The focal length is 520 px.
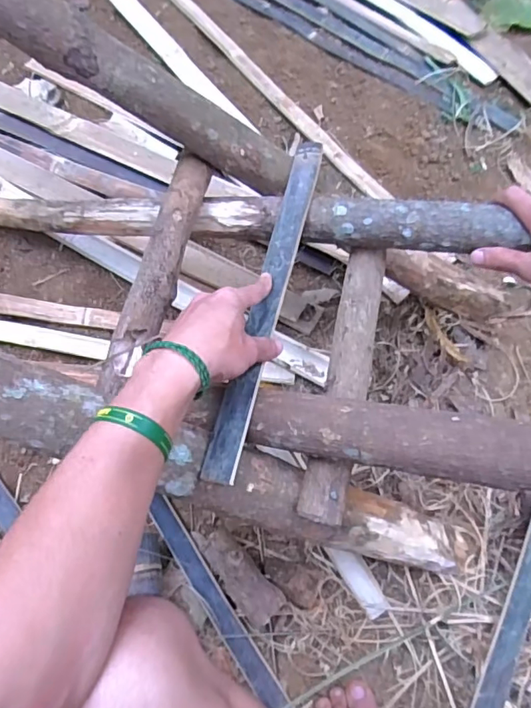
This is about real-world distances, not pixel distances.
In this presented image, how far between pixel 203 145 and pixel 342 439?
0.369m

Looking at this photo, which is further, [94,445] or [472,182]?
[472,182]

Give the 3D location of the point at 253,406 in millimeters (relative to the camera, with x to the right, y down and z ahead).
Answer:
(-11, 48, 470)

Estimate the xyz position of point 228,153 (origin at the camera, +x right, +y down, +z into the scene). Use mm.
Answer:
(-42, -227, 588)

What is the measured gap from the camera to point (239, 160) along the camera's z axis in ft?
1.937

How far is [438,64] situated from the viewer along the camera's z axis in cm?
95.8

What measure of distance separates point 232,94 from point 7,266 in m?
0.529

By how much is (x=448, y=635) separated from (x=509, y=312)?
0.451 metres

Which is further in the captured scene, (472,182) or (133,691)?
(472,182)

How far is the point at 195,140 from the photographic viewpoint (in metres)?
0.583

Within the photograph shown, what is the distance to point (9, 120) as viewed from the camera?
3.149 feet

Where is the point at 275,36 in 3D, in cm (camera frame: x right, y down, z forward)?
(2.1, -64.3, 105.0)

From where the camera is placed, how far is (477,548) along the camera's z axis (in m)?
0.639

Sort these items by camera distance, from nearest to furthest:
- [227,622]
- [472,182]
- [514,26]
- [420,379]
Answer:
[227,622] → [420,379] → [472,182] → [514,26]

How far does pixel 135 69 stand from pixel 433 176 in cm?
55.6

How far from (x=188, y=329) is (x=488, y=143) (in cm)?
75.6

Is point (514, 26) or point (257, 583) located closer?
point (257, 583)

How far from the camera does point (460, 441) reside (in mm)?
394

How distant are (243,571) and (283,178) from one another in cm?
46.5

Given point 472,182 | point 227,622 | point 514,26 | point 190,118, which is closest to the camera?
point 190,118

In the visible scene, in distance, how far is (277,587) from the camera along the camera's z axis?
0.622 metres

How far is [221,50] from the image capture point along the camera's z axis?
1.036 meters

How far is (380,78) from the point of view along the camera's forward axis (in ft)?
3.245
